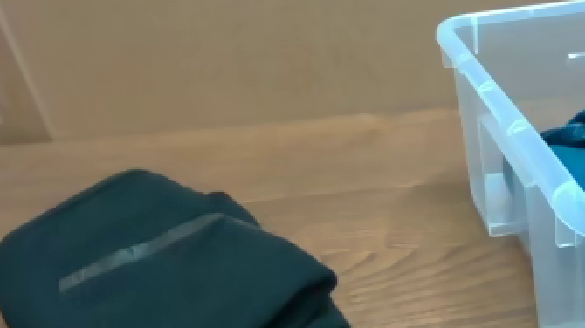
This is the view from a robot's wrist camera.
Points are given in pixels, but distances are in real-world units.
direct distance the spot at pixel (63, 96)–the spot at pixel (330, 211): 38.6 centimeters
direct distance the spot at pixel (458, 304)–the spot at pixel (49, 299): 23.7 centimeters
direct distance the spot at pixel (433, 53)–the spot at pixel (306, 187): 21.0 centimeters
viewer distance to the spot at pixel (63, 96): 69.2 centimeters
